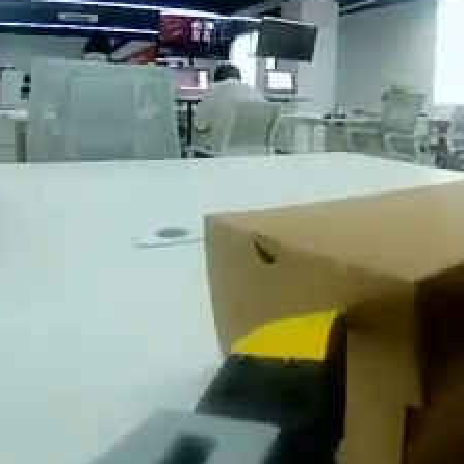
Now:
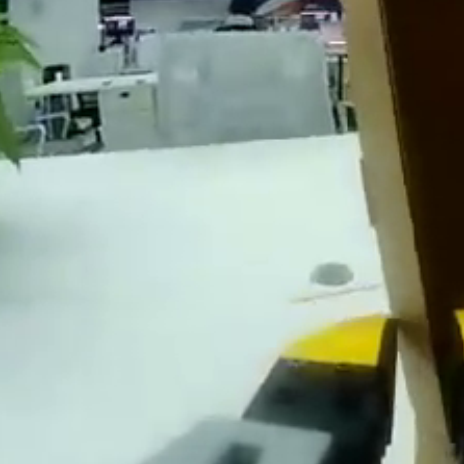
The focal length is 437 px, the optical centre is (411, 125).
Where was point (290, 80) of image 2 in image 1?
[144, 109]
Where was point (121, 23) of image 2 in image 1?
out of view
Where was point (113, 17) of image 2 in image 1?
out of view
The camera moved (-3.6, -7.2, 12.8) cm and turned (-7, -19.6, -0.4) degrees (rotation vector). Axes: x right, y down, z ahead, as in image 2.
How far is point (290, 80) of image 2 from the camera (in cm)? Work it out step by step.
Same point in image 1: (144, 109)
Lens distortion: too large to triangulate
Estimated depth: about 109.3 cm
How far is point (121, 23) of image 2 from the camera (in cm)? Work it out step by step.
Same point in image 1: out of view, so can't triangulate
Estimated depth: about 424.1 cm
